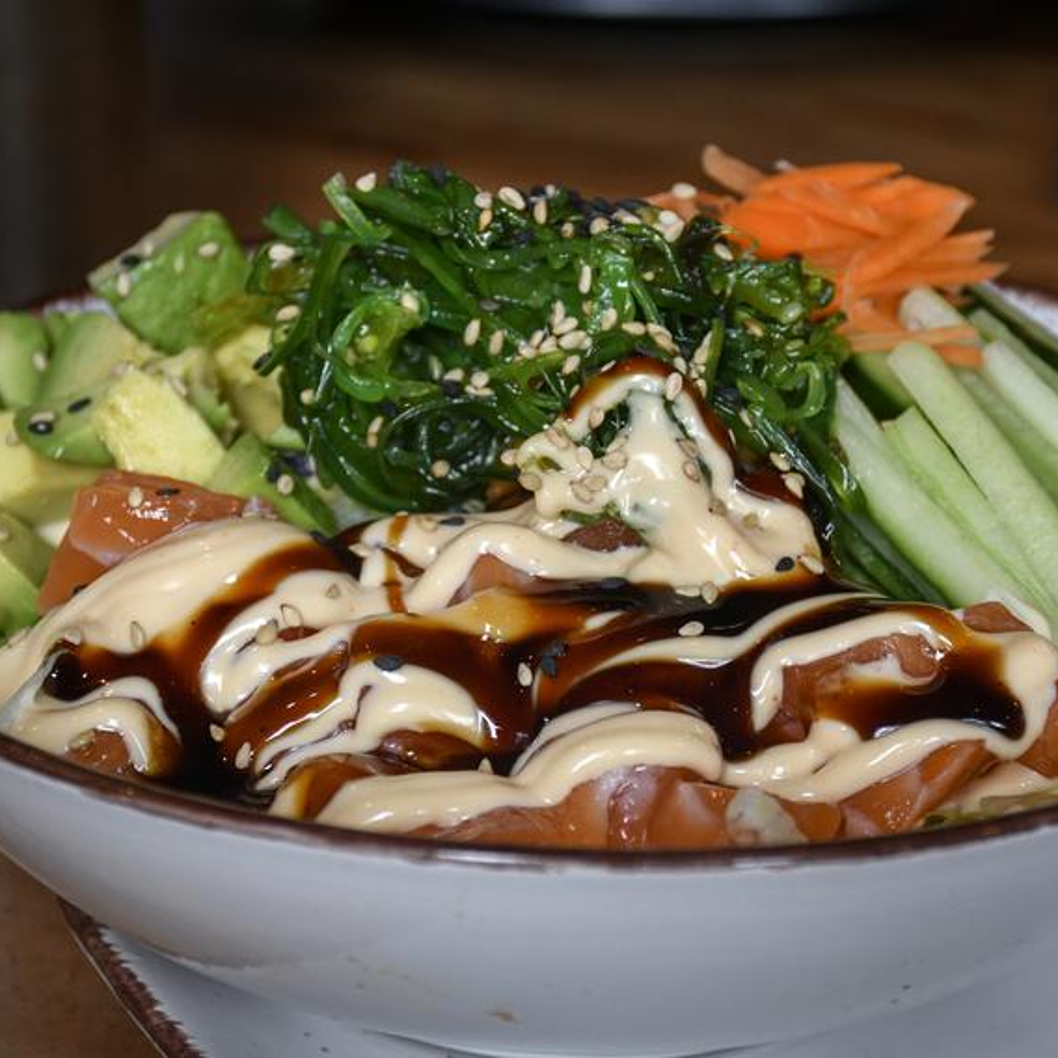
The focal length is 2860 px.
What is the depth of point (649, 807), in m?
0.31
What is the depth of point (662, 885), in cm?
28.8
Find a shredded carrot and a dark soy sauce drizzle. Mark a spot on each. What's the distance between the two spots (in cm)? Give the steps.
Shredded carrot: at (861, 239), depth ≈ 41.4 cm
Dark soy sauce drizzle: at (552, 667), depth ≈ 33.4 cm
Difference in the image plane ≈ 7.3 cm
Depth difference = 41.4 - 33.4 = 8.0 cm
Distance = √(difference in the image plane² + depth difference²) = √(7.3² + 8.0²) = 10.8 cm
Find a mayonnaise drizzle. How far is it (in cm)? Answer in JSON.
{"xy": [531, 542], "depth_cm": 35.1}
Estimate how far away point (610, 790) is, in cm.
31.3
